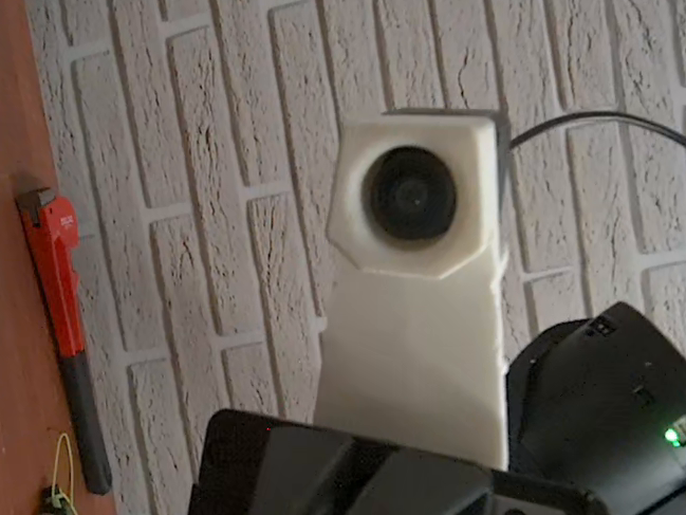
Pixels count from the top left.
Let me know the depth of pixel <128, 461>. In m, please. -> 0.635 m.
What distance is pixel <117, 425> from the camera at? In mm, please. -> 635 mm.
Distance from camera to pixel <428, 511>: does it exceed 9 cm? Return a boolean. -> True
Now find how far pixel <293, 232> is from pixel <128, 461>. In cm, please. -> 25.3 cm.
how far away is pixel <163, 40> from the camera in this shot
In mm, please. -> 646 mm.
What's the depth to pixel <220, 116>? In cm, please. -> 64.5 cm.
